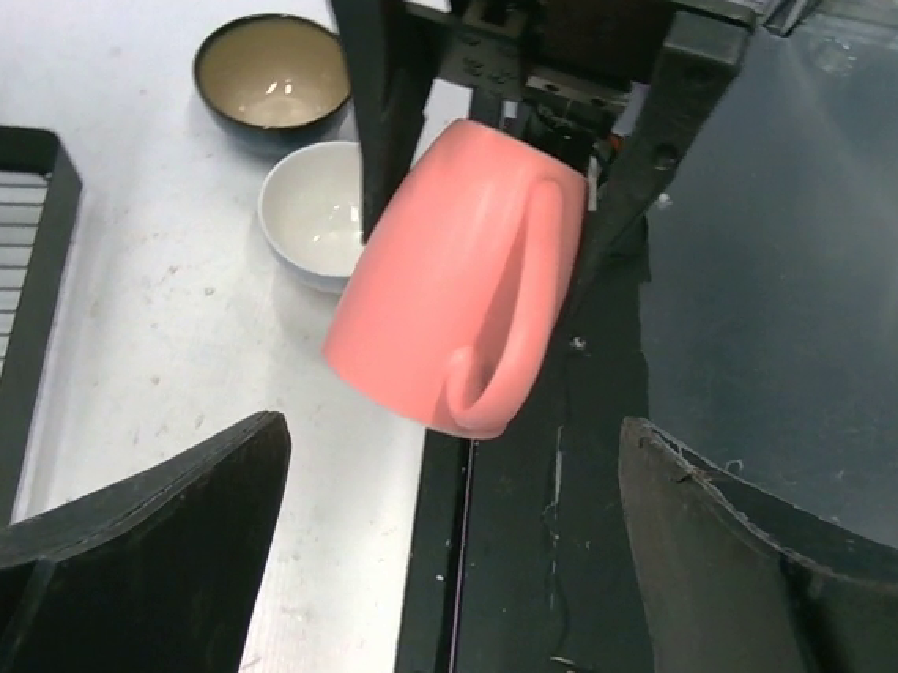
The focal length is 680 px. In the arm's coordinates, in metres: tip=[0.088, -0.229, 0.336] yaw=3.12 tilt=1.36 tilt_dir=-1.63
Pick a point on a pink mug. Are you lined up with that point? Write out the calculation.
Pink mug: pixel (462, 275)
Going straight down, the gripper lands at: (385, 604)
Error right in the picture: about 0.008 m
Error up in the picture: about 0.075 m
Picture right, in the arm's axes = (cos(yaw), sin(yaw)) = (cos(3.12), sin(3.12)) = (-1.000, 0.022)
Picture up, in the arm's axes = (-sin(yaw), cos(yaw)) = (-0.022, -1.000)
Move = error right * picture right + error up * picture up = 0.008 * (-1.000, 0.022) + 0.075 * (-0.022, -1.000) = (-0.010, -0.075) m
Goal = tip + move = (0.088, -0.229) + (-0.010, -0.075) = (0.078, -0.304) m
Length of the move = sqrt((-0.010)^2 + (-0.075)^2) = 0.076 m
Lined up (within 0.02 m)? 0.076 >= 0.02, so no
